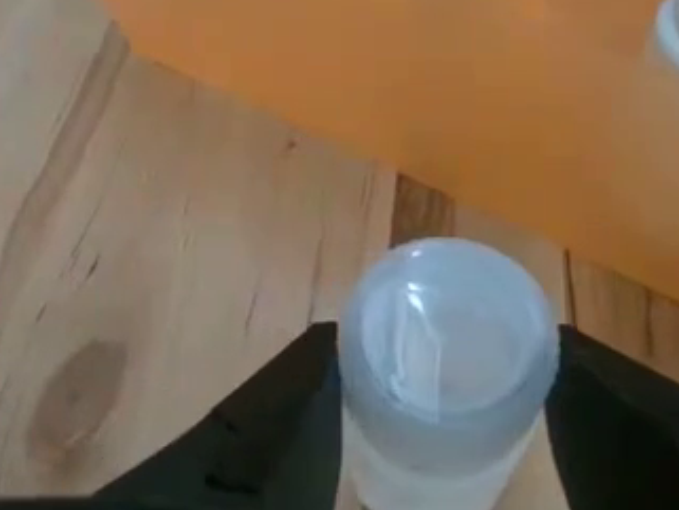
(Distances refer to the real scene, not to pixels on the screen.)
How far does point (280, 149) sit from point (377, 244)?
0.042m

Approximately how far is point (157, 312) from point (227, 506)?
11.5cm

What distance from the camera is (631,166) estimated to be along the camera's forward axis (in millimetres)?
130

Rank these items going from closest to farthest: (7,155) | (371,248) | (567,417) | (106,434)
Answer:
1. (567,417)
2. (106,434)
3. (371,248)
4. (7,155)

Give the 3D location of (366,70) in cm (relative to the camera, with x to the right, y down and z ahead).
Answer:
(0.6, -4.2, 15.5)

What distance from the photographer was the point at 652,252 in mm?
151

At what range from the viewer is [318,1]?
144 millimetres

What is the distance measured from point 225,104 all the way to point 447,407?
14.0 cm

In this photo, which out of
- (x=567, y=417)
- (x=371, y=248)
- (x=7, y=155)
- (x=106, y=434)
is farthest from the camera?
(x=7, y=155)

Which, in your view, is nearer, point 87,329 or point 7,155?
point 87,329

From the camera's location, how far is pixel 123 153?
19.6 cm

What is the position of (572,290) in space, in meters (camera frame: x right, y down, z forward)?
(0.057, 0.009, 0.165)

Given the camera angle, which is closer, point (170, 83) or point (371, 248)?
point (371, 248)

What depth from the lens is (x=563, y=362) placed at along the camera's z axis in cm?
9.3

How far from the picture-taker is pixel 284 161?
0.627 feet

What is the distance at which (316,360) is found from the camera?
9.3 centimetres

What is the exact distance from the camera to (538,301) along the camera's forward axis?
0.094 meters

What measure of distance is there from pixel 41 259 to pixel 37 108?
0.180 ft

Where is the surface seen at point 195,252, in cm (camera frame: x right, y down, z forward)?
(-3.6, -0.1, 17.6)

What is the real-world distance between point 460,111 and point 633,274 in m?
0.060

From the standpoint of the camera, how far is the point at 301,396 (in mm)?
81

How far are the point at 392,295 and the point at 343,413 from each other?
0.019 metres

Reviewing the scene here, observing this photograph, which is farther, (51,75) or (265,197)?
(51,75)
